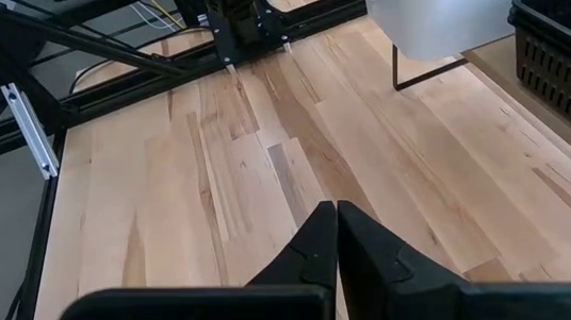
Could you check which is nearer to the camera, the spot at pixel (549,138) or the spot at pixel (234,108)?
spot at pixel (549,138)

How far is the spot at pixel (67,263) from the spot at pixel (233,187)? In centimetres, please. Just the number.
22.7

The spot at pixel (233,187) is how far from the camera? In centimetres, please. Just the number.
45.7

How much deeper does the spot at pixel (21,117) sit in the image than the spot at pixel (67,263)? In centimetres, please. Just the number.
10.6

If I'm looking through this camera, how far away is the spot at pixel (512,137)? In centimetres, please. Just the number.
39.9

What's the z-distance of the spot at pixel (201,148) from the camera? In centimetres, please. Just the number.
51.6

how far the spot at pixel (234,108) from the spot at pixel (21,117)
In centimetres, please. Just the number.
32.9

